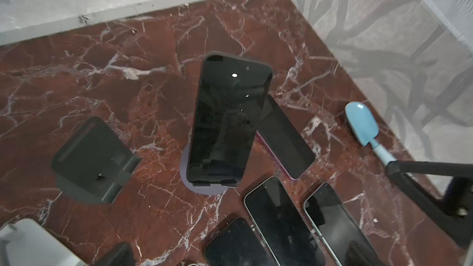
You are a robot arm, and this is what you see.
the phone near <228, 120> left/right from fingers (mm; count left as positive) = 12
the phone near <228, 120> approach depth from the fingertips (mm) = 147
the blue scoop near <362, 124> lateral offset from the gripper axis (mm; use signs: + is left) = -256
the blue scoop near <362, 124> depth from viewpoint (mm) = 448
